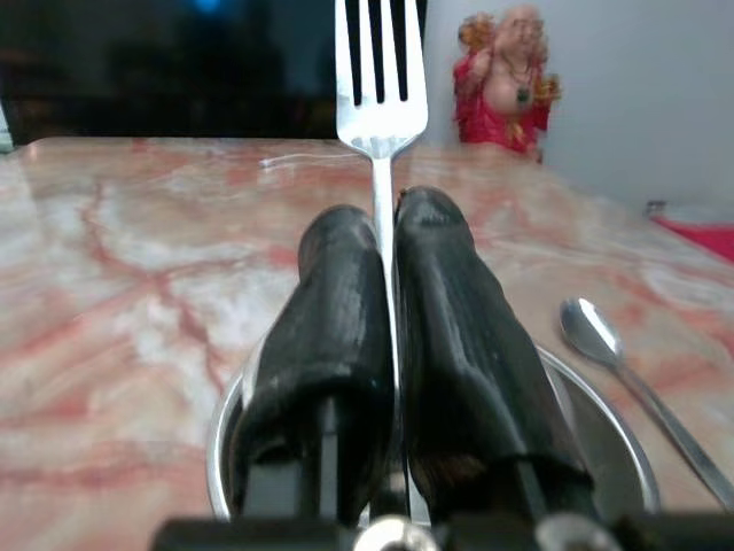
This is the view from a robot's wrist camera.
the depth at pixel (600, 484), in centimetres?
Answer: 19.7
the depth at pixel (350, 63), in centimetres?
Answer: 11.3
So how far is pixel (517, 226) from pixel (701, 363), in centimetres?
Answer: 24.9
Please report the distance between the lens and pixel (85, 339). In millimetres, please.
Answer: 297
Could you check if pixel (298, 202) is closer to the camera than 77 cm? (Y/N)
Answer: Y
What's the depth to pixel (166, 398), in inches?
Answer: 10.0
